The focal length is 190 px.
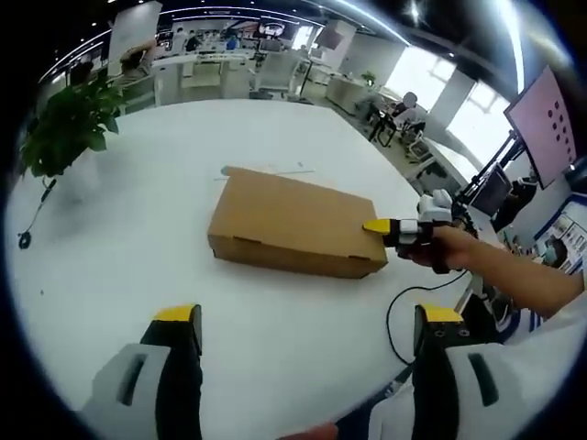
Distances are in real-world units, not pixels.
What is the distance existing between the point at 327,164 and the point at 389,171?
30.8 centimetres

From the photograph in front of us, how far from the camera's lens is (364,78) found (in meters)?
3.559

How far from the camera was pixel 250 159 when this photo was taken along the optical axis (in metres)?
0.501

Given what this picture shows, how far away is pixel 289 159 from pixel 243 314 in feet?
1.452

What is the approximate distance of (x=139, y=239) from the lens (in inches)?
10.77

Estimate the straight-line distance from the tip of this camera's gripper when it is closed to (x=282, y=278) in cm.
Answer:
21.9

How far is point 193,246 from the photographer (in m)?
0.312

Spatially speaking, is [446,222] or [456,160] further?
[456,160]

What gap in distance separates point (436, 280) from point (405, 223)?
0.286 metres

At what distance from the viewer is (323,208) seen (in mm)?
340

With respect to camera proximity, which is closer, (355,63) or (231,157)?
(231,157)

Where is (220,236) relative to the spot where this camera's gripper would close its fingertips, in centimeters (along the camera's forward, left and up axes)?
(13.0, 11.6, 3.1)

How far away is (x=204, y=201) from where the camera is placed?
374mm

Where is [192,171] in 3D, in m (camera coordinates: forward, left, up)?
(0.412, 0.281, 0.128)

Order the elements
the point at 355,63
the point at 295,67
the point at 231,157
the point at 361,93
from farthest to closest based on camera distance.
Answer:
1. the point at 355,63
2. the point at 361,93
3. the point at 295,67
4. the point at 231,157

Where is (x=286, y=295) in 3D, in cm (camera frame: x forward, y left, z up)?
(31.7, 3.2, -12.5)

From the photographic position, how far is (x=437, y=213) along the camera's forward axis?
305mm

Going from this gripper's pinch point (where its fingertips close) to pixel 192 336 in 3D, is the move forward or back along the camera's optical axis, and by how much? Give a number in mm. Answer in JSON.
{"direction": "back", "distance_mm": 55}

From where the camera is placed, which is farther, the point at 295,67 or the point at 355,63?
the point at 355,63

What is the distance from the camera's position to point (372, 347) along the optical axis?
29.5cm

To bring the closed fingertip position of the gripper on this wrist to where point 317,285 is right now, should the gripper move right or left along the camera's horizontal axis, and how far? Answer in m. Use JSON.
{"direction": "right", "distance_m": 0.026}

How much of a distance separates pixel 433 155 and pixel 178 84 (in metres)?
3.799

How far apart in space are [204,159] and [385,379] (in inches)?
26.19

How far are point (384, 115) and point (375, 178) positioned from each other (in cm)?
246.8

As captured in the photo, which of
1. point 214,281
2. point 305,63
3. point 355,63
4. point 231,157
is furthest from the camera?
point 355,63

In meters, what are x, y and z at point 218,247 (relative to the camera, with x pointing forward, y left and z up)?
(0.281, 0.135, -0.039)

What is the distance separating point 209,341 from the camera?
8.99 inches
